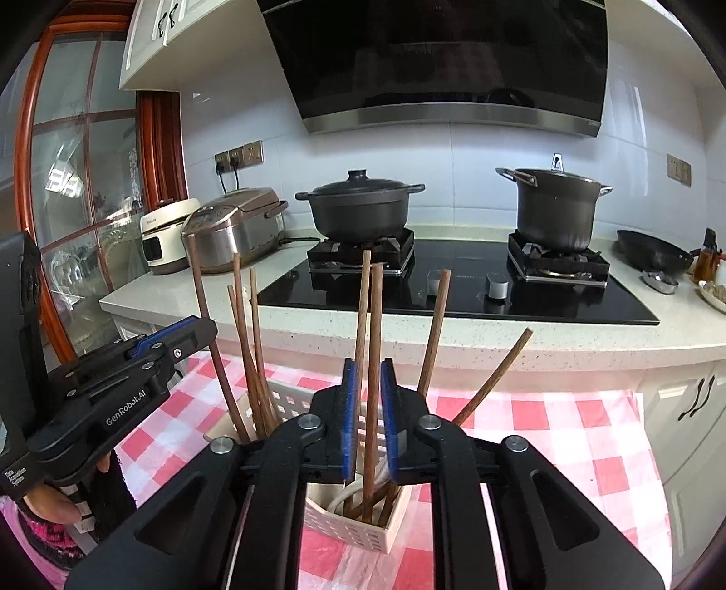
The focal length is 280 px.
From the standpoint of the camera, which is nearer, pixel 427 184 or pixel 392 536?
pixel 392 536

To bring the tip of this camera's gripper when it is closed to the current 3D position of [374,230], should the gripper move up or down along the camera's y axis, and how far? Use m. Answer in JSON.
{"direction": "up", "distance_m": 0.182}

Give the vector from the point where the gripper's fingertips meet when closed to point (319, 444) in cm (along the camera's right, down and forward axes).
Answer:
(-1.3, 0.1, -6.4)

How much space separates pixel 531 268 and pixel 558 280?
0.226 feet

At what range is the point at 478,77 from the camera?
508 mm

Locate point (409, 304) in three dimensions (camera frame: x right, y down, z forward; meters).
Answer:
(0.073, 0.007, 0.457)

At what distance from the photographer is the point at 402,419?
0.075 metres

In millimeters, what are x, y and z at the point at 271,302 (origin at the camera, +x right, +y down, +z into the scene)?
(-176, 4, 510)

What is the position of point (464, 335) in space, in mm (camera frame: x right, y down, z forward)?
(137, 48, 368)

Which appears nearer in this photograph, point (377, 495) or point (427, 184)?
point (377, 495)

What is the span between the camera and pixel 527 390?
0.358 metres

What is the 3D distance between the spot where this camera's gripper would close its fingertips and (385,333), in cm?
26.6

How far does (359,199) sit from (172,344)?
0.466 metres

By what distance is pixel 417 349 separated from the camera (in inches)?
14.40

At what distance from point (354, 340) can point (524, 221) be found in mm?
446

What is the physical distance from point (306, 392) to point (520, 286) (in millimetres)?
441

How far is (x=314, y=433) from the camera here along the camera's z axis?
6.7 centimetres

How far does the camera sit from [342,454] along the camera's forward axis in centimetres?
6.2

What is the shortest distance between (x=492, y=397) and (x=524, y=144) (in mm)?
757

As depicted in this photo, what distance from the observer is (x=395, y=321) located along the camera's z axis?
1.378ft

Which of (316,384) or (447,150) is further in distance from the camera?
(447,150)

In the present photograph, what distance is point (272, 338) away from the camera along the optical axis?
1.439 ft

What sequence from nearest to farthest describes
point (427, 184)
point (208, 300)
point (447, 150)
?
point (208, 300) → point (447, 150) → point (427, 184)

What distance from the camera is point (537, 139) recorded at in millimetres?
643

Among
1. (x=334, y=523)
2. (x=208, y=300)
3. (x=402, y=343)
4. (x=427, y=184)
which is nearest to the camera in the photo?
(x=334, y=523)

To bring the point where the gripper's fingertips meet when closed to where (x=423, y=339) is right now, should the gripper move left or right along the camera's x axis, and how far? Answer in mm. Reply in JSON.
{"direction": "right", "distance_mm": 77}

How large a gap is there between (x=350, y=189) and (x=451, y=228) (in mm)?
414
